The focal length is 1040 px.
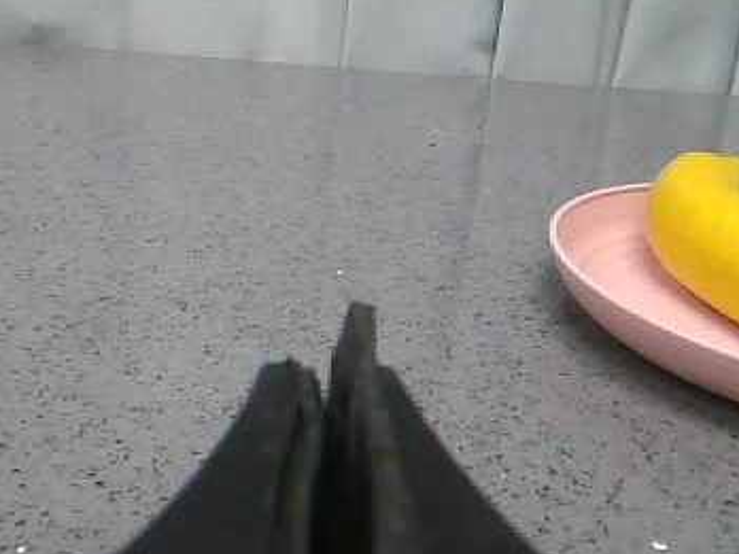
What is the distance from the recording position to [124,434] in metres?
0.303

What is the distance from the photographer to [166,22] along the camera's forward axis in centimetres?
76.4

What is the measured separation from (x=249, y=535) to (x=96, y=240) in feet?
1.209

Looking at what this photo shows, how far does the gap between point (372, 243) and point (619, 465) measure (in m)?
0.178

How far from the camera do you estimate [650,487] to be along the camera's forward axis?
0.999 ft

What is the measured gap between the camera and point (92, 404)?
31.5 centimetres

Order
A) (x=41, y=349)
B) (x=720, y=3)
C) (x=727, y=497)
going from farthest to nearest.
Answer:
(x=720, y=3) > (x=41, y=349) > (x=727, y=497)

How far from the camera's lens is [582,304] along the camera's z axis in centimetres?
38.5

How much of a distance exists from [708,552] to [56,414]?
18.4cm

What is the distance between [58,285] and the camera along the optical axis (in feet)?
1.281

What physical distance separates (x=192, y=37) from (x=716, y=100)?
0.404 meters

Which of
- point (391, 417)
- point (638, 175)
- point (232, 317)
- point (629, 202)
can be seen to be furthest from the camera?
point (638, 175)

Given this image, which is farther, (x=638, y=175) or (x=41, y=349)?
(x=638, y=175)

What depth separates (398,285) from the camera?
0.418 meters

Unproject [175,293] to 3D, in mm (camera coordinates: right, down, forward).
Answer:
(-73, 6, 392)

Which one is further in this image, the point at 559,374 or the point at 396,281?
the point at 396,281

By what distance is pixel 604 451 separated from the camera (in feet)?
1.049

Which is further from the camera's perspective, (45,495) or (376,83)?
(376,83)

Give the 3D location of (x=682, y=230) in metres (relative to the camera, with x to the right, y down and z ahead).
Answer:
(0.122, -0.019, 0.412)

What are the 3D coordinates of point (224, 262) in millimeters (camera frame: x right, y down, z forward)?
(-60, -6, 425)

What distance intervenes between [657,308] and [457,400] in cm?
11.3

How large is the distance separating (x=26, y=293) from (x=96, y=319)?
0.112 ft

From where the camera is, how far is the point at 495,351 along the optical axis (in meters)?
0.374
